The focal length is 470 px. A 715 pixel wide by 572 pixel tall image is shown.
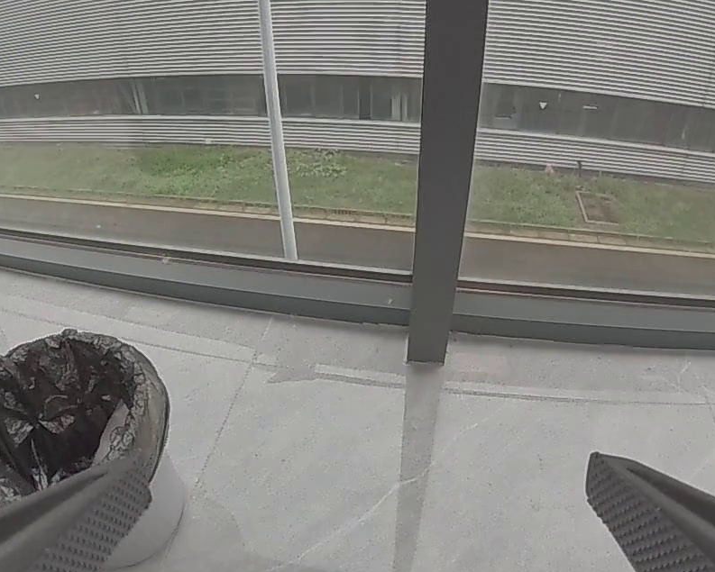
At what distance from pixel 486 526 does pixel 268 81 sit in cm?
71.7

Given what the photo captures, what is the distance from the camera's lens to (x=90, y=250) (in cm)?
97.6

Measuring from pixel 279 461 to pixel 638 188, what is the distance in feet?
2.282

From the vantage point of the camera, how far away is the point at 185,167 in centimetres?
81.9

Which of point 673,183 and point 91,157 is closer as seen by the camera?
point 673,183

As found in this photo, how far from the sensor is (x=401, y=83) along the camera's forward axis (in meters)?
0.653

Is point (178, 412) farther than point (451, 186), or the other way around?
point (178, 412)

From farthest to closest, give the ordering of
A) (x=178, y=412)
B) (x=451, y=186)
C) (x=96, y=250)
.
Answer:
(x=96, y=250), (x=178, y=412), (x=451, y=186)

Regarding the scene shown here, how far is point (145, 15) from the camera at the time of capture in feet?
2.103

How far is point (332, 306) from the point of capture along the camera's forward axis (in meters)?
0.848

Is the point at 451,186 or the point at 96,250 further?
the point at 96,250

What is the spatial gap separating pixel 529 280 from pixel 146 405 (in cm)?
66.1

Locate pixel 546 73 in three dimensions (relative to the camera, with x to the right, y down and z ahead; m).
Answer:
(0.270, -0.295, 0.590)

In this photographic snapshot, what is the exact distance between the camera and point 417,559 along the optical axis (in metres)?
0.549

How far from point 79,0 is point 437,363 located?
873 millimetres

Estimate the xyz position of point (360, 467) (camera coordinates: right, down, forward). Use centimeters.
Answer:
(0.4, 25.8, 65.0)

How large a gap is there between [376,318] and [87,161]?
66.1cm

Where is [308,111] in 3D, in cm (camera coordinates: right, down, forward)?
(-7.8, -27.6, 70.9)

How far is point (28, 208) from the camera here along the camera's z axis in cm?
97.2

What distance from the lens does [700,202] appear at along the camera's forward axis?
2.176 feet

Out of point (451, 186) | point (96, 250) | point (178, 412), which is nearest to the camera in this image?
point (451, 186)

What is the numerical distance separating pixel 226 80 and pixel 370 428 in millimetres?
590

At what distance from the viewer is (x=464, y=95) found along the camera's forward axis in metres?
0.482
